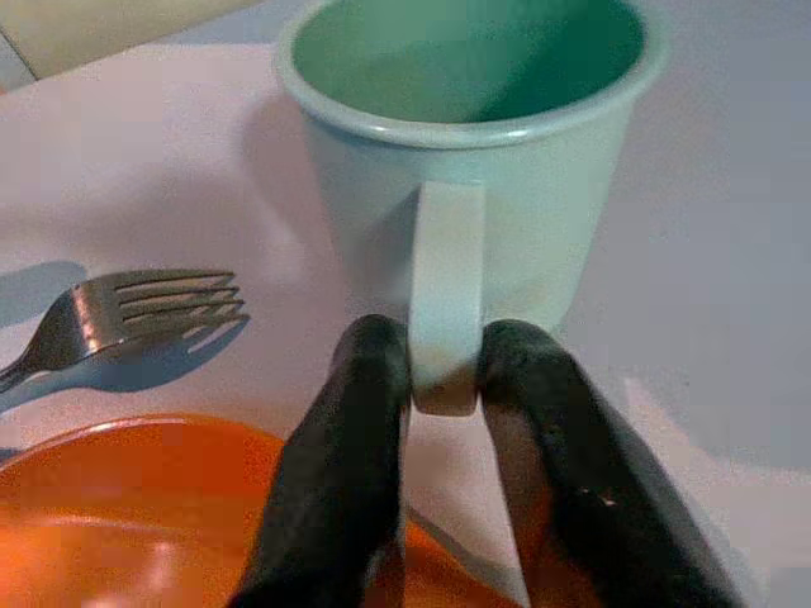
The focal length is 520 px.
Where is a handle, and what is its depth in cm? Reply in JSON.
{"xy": [449, 234], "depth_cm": 9.1}
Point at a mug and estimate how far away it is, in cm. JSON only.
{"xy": [444, 190], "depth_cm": 9.8}
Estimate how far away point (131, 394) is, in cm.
15.2
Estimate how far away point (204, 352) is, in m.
0.158
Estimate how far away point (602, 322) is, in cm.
16.3
